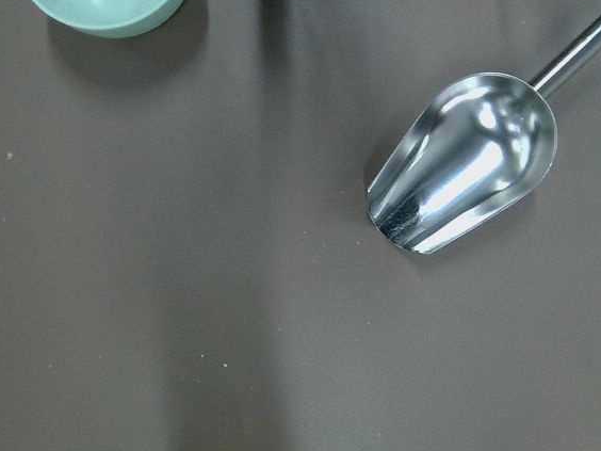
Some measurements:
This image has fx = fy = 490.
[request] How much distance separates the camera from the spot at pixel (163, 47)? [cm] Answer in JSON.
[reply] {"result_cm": 40.8}
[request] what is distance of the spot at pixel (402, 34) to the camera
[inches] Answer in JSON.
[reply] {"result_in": 15.7}
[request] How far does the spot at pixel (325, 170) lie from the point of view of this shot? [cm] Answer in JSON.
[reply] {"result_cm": 39.6}
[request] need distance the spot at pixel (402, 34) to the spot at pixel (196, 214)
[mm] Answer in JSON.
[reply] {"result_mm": 223}
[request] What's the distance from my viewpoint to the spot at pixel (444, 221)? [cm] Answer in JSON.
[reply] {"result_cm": 37.0}
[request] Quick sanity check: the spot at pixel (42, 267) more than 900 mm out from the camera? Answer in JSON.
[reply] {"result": false}
